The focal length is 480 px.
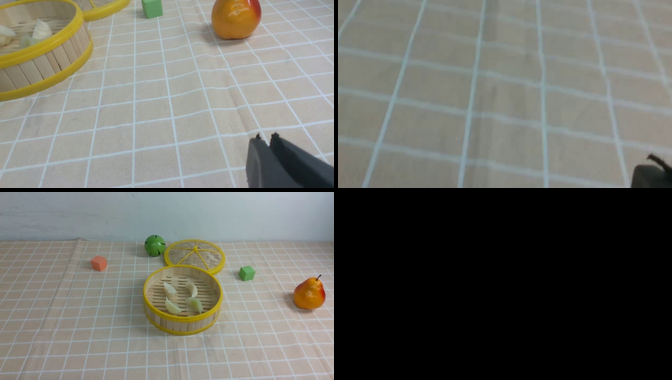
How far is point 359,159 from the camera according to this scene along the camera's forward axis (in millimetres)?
243

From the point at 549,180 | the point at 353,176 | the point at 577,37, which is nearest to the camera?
the point at 353,176

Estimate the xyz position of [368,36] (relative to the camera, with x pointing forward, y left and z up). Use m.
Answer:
(0.310, 0.089, 0.037)

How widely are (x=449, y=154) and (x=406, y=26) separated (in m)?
0.111

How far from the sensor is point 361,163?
0.792 feet

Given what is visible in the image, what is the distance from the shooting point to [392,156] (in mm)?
249

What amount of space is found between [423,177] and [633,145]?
0.128 meters

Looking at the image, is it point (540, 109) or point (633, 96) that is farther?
point (633, 96)

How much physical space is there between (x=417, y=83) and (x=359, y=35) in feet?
0.184

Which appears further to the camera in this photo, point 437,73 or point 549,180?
point 437,73

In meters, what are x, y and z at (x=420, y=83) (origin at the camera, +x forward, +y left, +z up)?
(0.290, 0.051, 0.006)

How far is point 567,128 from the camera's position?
0.959ft

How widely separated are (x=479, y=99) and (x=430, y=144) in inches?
1.86

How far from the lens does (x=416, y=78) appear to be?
29.3 centimetres

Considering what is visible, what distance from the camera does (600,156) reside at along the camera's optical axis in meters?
0.283

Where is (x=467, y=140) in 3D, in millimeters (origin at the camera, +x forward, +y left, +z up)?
(268, 21, -25)

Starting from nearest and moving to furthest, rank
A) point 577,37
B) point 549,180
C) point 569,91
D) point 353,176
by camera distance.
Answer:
point 353,176
point 549,180
point 569,91
point 577,37

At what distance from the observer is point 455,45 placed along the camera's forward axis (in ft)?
1.062

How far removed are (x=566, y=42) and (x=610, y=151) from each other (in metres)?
0.100

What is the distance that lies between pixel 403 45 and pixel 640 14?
203 mm

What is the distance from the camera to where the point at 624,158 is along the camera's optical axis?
286mm

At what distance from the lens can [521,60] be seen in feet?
1.074

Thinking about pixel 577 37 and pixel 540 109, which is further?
pixel 577 37
